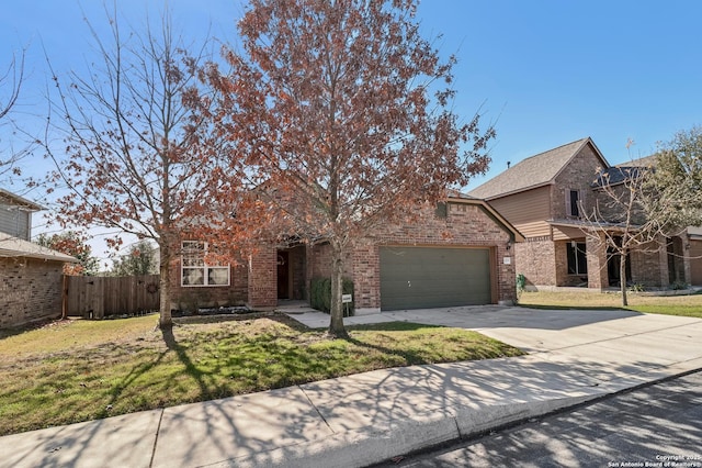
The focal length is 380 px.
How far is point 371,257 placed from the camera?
12531 mm

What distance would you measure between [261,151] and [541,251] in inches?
772

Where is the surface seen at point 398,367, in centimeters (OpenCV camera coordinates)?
(76, 212, 609)

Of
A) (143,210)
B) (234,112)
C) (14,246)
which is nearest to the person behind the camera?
(234,112)

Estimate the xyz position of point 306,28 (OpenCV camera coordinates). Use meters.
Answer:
(-0.85, -3.95, 7.34)

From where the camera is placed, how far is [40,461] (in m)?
3.31

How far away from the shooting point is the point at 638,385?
5410 mm

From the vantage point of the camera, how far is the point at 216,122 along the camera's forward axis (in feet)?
23.2

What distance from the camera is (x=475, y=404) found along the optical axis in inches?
177

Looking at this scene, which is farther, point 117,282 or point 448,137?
point 117,282

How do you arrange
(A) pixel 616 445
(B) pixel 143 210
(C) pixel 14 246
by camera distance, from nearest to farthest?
1. (A) pixel 616 445
2. (B) pixel 143 210
3. (C) pixel 14 246

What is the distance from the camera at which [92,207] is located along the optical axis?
8.72 metres

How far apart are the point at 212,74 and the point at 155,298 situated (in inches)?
438

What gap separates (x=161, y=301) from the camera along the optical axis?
9.66 m

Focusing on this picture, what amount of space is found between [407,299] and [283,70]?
859cm

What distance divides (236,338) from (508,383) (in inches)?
219

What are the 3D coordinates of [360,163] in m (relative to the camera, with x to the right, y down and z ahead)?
(0.18, -1.35, 7.29)

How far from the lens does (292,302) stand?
16203mm

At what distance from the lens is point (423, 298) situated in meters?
13.4

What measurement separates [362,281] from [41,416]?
8.95 metres

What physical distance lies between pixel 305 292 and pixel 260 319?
4.79 metres

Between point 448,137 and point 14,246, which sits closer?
point 448,137

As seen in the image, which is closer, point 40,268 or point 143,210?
point 143,210
